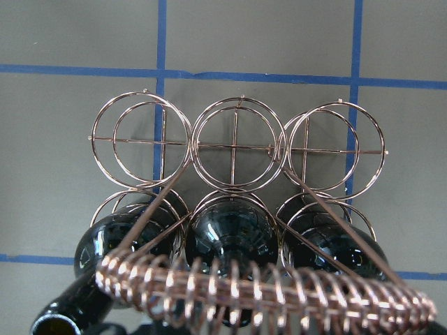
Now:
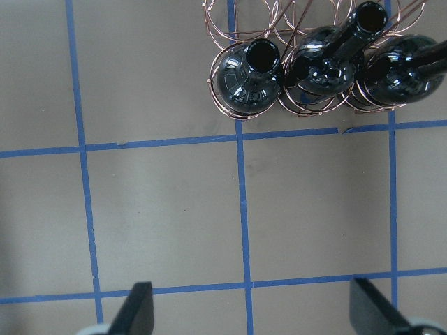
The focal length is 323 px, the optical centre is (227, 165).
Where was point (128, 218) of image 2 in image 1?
out of view
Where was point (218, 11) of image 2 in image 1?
[143, 115]
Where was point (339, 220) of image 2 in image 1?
out of view
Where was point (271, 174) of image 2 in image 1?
hidden
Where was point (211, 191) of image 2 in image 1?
hidden
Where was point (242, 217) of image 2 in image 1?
out of view
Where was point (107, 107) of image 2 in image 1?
out of view
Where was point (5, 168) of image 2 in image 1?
out of view
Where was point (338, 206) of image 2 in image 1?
out of view
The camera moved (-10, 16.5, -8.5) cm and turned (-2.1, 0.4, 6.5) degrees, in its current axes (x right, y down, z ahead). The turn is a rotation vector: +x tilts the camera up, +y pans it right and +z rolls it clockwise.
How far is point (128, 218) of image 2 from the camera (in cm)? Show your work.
Match in image 1: out of view, so can't triangulate
Estimated depth: about 51.0 cm
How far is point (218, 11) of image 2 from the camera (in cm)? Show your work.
Match in image 1: (143, 115)
Lens distortion: small
Without the rotation = (143, 115) rotated by (2.1, -0.4, -6.5) degrees = (134, 113)
Disparity in y = 113 - 11 = 102 px
Pixels from centre = 113 - 165 = -52 px
Depth = (focal length * move down - pixels from centre * move ahead) / disparity = (323 * 16.5 - (-52) * (-8.5)) / 102 = (5329.5 - 442) / 102 = 4887.5 / 102 = 47.9 cm
